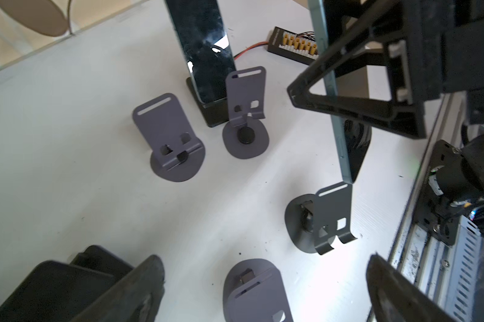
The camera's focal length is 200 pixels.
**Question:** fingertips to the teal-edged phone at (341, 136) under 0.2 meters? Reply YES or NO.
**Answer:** YES

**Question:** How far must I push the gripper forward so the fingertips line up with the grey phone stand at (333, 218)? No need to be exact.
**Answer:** 0.13 meters

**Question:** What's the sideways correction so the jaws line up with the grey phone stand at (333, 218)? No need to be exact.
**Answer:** right 0.09 meters

